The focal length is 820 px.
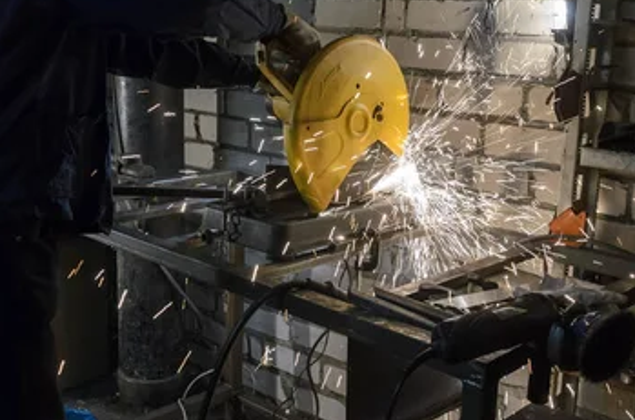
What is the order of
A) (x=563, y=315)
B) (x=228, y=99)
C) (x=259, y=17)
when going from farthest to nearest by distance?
(x=228, y=99) → (x=259, y=17) → (x=563, y=315)

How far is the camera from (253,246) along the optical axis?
1911 millimetres

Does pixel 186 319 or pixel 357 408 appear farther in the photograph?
pixel 186 319

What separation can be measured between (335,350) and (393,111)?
1196 millimetres

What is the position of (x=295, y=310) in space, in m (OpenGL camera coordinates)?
(-0.04, -0.20, -1.70)

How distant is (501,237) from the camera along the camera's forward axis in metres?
2.48

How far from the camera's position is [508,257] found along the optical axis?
6.62ft

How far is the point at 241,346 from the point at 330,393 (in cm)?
43

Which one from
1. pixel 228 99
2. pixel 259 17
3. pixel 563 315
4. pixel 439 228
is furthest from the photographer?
pixel 228 99

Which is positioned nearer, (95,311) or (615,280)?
(615,280)

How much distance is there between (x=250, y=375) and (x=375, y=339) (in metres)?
1.95

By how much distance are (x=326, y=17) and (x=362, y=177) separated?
2.90ft

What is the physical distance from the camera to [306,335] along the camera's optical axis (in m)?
3.15

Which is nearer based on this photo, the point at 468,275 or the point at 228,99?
the point at 468,275

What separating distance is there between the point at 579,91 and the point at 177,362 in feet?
6.83

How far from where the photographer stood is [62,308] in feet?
11.4

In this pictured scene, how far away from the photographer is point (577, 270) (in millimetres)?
2158

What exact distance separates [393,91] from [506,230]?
2.07 ft

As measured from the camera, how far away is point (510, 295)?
1.65 metres

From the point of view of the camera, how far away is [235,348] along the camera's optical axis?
3163 millimetres

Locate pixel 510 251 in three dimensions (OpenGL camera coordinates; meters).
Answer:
(0.49, -0.11, -2.06)

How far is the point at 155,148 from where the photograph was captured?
3166mm

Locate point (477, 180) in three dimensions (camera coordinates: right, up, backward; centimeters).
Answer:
(49, 9, -251)
